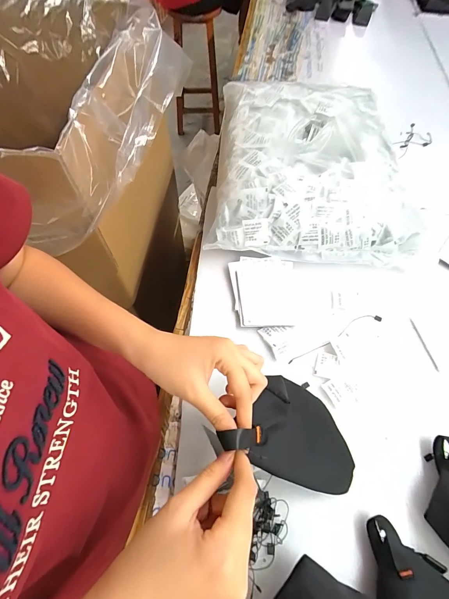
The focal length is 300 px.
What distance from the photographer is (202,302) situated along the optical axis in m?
0.486

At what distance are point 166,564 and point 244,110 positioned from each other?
703mm

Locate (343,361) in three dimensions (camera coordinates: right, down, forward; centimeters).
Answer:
(17.4, 9.0, 43.3)

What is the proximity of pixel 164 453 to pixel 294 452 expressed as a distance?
0.539 ft

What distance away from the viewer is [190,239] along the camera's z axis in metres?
1.315

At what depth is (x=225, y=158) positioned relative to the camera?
1.866 ft

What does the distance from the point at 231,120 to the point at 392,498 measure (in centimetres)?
69.7

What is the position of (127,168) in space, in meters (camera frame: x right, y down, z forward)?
(-0.131, -0.177, 0.401)

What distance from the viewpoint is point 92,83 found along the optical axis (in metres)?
0.435

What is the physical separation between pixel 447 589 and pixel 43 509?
15.41 inches

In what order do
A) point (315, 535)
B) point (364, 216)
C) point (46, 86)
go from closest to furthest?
point (315, 535) < point (364, 216) < point (46, 86)

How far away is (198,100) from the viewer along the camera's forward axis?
227.6cm

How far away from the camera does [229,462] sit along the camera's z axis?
0.233 m

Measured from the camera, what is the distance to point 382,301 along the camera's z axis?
489 millimetres

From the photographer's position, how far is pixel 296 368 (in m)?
0.430

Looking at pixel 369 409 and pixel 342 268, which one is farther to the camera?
pixel 342 268

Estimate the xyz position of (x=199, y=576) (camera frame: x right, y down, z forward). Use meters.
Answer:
(-0.014, 0.160, 0.171)

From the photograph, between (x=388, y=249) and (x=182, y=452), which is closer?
(x=182, y=452)

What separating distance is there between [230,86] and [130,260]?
551 mm

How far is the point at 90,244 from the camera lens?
0.498m

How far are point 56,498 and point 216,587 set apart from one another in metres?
0.135

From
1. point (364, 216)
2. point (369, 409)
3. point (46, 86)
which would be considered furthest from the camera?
point (46, 86)

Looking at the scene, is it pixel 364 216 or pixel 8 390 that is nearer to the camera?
pixel 8 390
